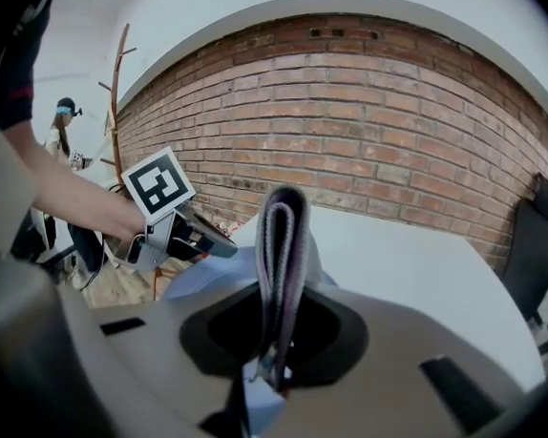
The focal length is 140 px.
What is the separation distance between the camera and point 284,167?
1.689ft

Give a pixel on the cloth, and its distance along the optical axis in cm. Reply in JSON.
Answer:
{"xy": [281, 252], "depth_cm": 9.2}

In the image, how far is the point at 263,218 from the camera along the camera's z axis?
0.100m

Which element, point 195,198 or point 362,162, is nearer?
point 362,162

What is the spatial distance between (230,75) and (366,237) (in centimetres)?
77.4

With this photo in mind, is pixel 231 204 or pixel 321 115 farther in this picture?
pixel 231 204

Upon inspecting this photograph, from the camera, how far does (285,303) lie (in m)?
0.082

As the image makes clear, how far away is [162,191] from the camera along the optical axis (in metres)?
0.137

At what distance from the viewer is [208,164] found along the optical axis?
65.2 cm

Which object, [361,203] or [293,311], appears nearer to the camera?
[293,311]

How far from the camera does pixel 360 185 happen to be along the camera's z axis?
0.437 meters

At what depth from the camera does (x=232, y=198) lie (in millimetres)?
682

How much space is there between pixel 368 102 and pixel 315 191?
34.6 centimetres

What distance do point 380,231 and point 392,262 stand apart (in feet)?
0.454

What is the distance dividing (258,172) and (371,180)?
0.423 metres

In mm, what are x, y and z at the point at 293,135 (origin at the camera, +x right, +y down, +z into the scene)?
(68, -287, 451)

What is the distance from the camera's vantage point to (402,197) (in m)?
0.391

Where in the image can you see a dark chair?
[533,233]

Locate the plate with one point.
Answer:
(220, 275)

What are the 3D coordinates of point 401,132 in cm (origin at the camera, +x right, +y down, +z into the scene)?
(39.5, -25.9, 31.1)
